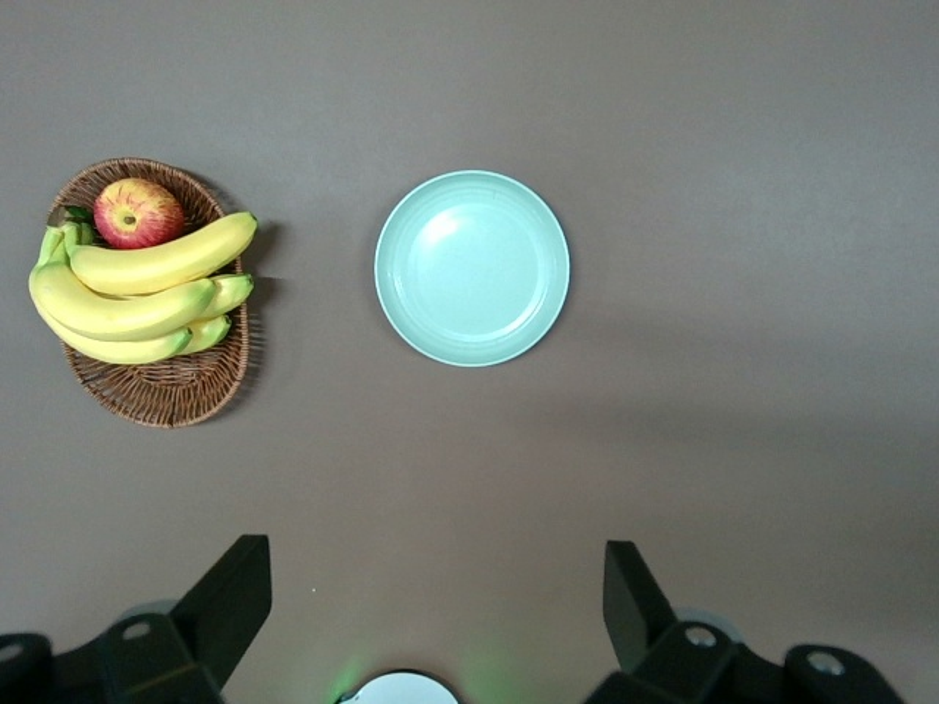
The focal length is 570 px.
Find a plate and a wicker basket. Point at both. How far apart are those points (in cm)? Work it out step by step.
Plate: pixel (471, 253), depth ≈ 59.2 cm
Wicker basket: pixel (178, 392), depth ≈ 62.7 cm
Offset in the image plane ≈ 35.7 cm
Depth offset = 62.7 − 59.2 = 3.5 cm
Total distance = √(offset in the image plane² + depth offset²) = √(35.7² + 3.5²) = 35.9 cm
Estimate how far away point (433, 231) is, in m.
0.587
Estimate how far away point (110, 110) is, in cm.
57.6
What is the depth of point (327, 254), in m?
0.602
